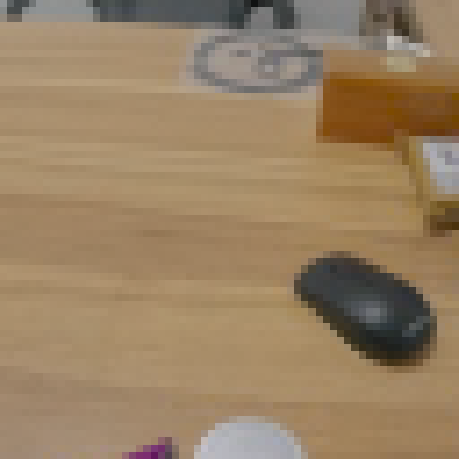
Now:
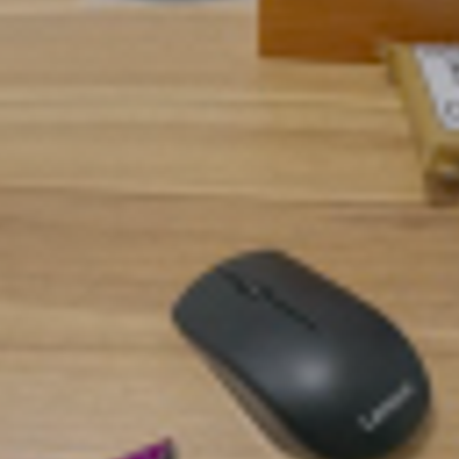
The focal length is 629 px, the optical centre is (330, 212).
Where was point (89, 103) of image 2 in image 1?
[210, 163]
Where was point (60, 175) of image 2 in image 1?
[204, 208]
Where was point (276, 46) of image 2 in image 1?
[329, 133]
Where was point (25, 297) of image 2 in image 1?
[199, 277]
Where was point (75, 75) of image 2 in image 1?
[194, 142]
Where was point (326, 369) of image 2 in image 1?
[382, 310]
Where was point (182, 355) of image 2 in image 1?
[299, 307]
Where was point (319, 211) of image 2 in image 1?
[365, 235]
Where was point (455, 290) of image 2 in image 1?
[444, 280]
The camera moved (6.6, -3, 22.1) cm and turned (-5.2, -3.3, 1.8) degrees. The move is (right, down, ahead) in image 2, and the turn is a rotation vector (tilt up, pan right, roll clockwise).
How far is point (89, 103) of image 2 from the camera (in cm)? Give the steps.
In image 1: (210, 163)
Lens distortion: too large to triangulate
Estimated depth ≈ 36.3 cm
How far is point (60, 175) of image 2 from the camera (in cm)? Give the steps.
In image 1: (204, 208)
Lens distortion: too large to triangulate
Estimated depth ≈ 31.6 cm
